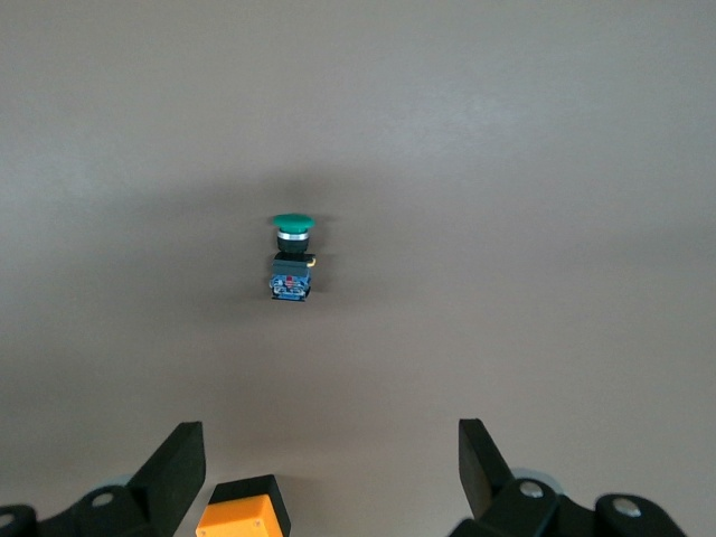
Tell me how to nudge the arm so it's aiming right at the button at (293,224). Measure in centimetres. Number only. Positive means right and up. (-4.8, 7.4)
if the hand moves 10 cm straight ahead, does it still fall short of the button at (293,224) Yep
